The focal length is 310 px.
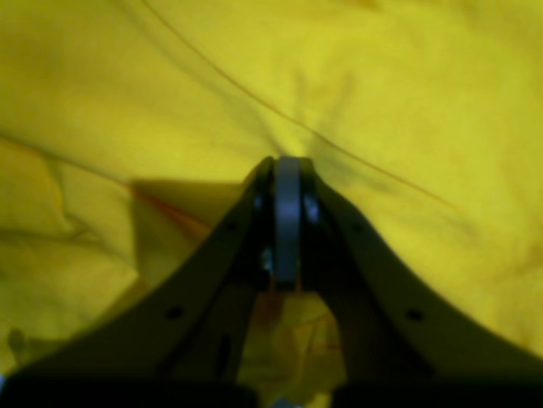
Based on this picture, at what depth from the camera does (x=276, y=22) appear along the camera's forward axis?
4.98 inches

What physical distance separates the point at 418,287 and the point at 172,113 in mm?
117

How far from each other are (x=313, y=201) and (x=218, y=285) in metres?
0.040

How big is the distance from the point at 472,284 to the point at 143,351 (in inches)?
5.23

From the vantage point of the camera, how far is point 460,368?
4.5 cm

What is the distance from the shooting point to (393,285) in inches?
2.43

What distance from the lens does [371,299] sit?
0.199ft

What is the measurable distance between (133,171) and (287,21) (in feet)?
0.289

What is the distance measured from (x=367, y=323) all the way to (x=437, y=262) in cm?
8.3

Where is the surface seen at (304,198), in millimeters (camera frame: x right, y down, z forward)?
(10, -2, 94)

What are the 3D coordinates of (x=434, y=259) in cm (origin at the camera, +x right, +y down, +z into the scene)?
(7.1, 2.4, 13.0)

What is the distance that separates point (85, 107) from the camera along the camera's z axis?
13.4 cm

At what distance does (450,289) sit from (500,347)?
91 mm

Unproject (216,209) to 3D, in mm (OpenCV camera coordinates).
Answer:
(-22, 2, 129)

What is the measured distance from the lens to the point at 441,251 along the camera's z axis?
0.129m

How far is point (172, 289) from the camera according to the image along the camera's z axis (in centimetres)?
6.5

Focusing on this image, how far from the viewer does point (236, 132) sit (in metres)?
0.135

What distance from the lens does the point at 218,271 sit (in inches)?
2.73
